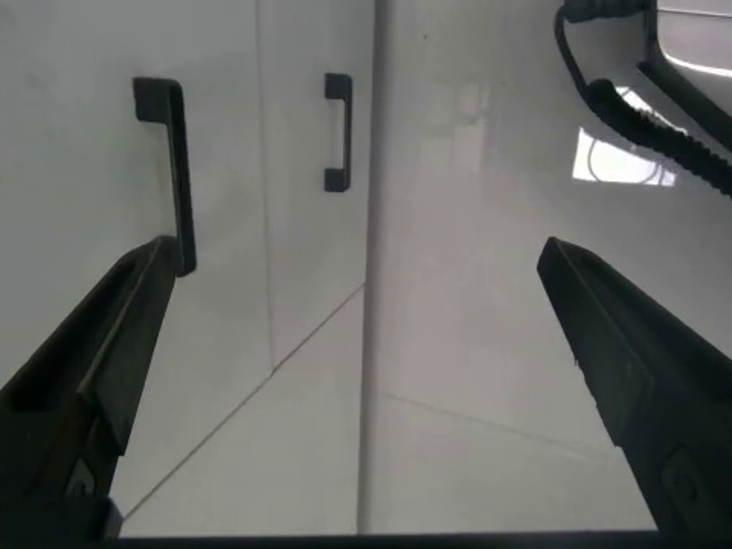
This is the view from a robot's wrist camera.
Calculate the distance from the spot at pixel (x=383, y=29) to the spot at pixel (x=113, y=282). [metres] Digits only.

0.58

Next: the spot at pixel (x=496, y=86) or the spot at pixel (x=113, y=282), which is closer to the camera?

spot at pixel (x=113, y=282)

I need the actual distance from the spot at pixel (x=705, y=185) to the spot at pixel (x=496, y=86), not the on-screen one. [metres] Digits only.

0.23

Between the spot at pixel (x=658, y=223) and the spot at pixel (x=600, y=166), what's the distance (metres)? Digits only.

0.09

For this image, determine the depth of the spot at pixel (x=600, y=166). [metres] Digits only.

0.56

